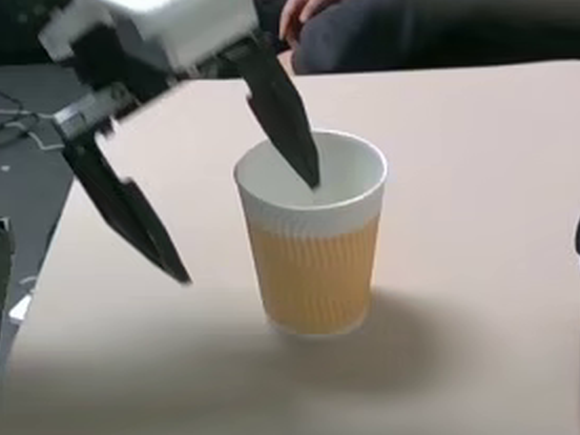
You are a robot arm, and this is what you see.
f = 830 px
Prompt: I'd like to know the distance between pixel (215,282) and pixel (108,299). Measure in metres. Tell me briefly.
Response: Just about 0.058 m.

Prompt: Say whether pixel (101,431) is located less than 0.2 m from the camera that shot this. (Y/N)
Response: N

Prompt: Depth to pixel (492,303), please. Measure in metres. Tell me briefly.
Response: I'd say 0.429 m.

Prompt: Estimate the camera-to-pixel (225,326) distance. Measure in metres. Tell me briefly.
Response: Roughly 0.419 m from the viewpoint.

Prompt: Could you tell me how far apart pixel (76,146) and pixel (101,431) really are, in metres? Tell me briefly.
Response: I get 0.127 m.

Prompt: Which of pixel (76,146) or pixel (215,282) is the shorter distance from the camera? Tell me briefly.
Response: pixel (76,146)

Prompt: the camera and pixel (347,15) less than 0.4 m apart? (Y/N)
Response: N

